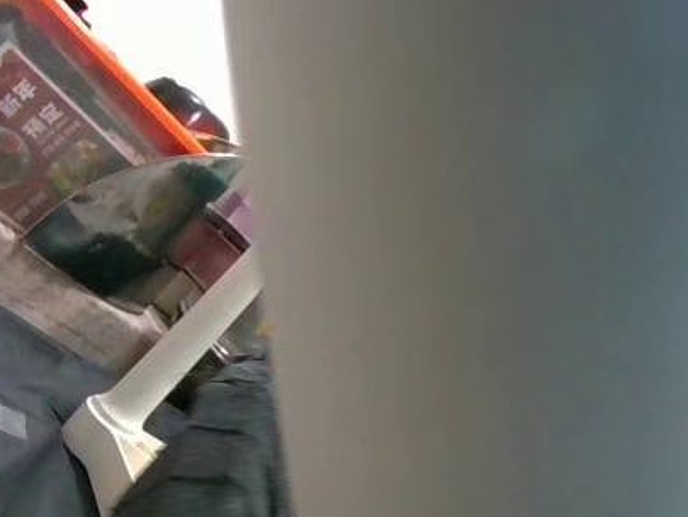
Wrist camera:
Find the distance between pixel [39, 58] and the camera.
99.9 cm.
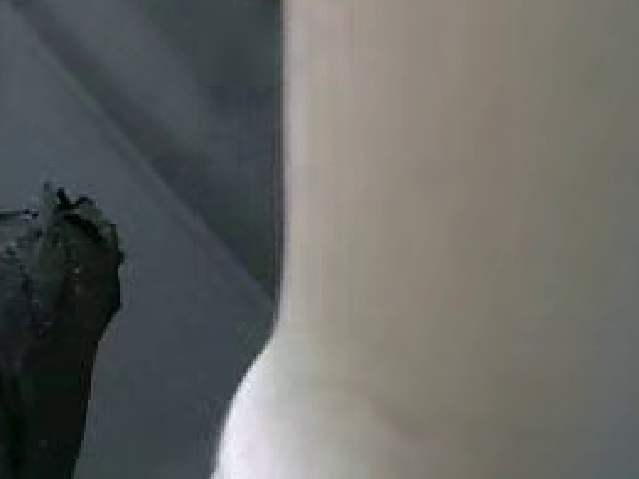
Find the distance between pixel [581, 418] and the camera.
5.7 cm.
